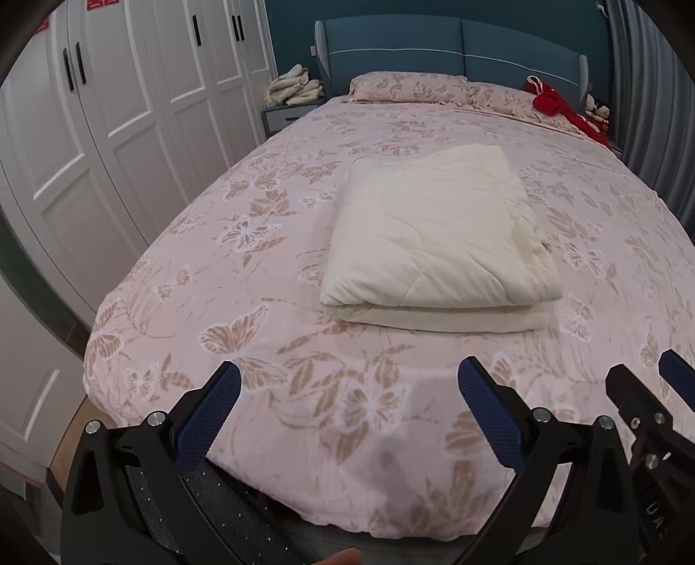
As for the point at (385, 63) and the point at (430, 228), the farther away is the point at (385, 63).
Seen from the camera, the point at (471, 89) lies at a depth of 105.6 cm.
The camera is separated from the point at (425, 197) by 28.1 cm.
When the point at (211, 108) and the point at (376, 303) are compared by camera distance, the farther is the point at (211, 108).
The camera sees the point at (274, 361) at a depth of 27.4 cm.
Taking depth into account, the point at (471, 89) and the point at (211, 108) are 146.2 cm apart.
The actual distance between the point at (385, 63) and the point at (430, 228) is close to 169.3 cm.
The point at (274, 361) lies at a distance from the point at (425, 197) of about 24.6 cm.
